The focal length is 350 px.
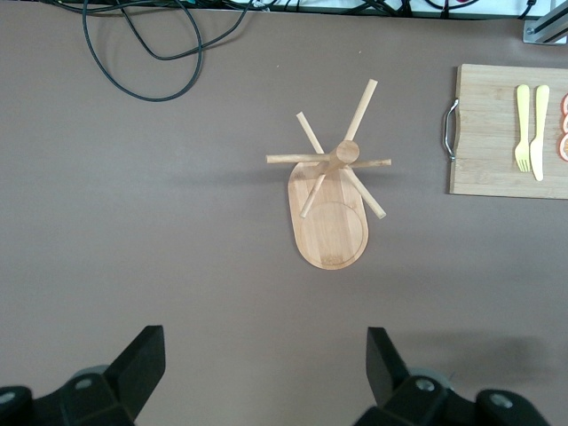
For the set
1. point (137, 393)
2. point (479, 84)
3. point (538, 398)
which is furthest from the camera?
point (538, 398)

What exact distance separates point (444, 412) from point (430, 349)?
0.66 m

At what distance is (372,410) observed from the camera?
0.09 meters

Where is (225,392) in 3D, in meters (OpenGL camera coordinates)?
(-0.119, -0.345, -0.671)

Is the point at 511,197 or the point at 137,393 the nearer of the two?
the point at 137,393

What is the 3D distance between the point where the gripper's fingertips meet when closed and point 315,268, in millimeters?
502

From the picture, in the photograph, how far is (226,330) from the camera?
2.180ft

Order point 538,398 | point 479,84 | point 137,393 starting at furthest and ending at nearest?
point 538,398 → point 479,84 → point 137,393

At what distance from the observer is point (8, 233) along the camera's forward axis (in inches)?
25.56

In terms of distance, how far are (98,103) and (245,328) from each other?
1.674 feet

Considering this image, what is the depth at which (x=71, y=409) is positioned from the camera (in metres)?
0.10

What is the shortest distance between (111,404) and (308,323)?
0.60 metres

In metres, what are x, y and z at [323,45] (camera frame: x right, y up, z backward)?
(0.069, 0.321, -0.641)

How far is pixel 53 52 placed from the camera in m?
0.64

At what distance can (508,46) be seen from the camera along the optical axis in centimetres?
64.5

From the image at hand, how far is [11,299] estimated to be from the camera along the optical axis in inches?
25.79

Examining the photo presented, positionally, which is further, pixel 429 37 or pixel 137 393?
pixel 429 37

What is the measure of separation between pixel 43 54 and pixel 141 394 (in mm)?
741

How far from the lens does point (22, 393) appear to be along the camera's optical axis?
0.10 meters

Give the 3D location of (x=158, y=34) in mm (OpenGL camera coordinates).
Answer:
(-239, 340, -636)

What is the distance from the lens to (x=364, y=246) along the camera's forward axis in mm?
651

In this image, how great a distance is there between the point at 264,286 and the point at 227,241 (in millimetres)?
110

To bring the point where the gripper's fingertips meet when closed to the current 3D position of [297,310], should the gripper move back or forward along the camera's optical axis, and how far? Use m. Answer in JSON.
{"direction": "forward", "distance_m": 0.500}

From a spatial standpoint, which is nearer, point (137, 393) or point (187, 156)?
point (137, 393)

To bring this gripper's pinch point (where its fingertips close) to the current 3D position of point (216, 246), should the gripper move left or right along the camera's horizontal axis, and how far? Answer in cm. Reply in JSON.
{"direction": "left", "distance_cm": 12.4}

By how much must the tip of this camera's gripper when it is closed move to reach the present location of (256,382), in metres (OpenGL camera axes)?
(-0.050, -0.261, -0.506)

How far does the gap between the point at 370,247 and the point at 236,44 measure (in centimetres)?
45.7
